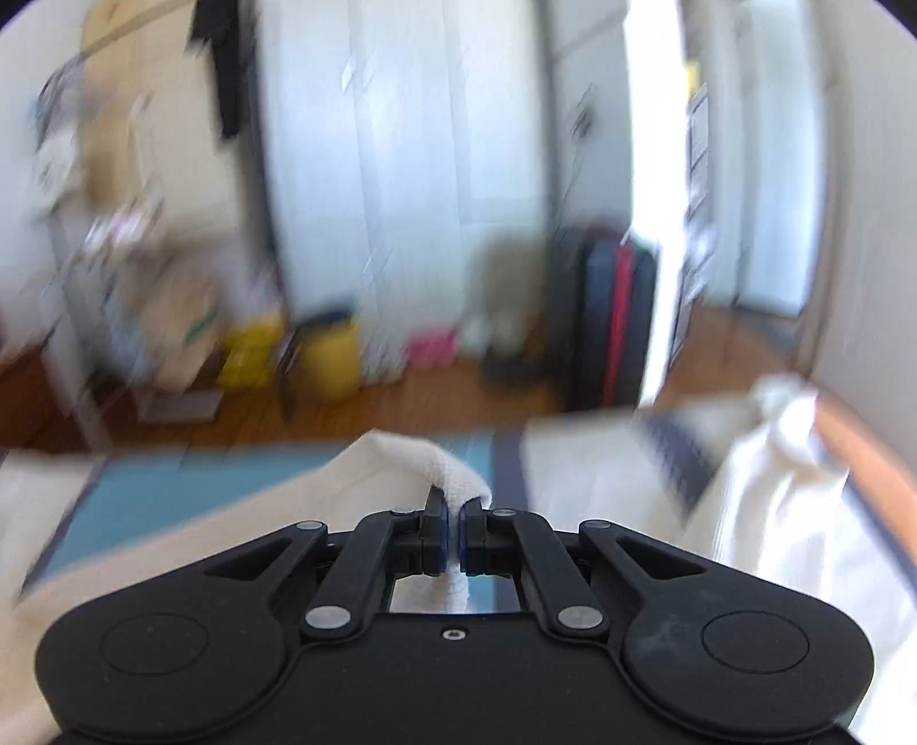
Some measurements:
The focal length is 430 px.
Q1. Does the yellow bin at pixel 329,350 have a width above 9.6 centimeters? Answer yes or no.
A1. Yes

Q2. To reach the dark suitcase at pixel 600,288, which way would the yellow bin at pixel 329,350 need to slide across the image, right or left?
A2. Right

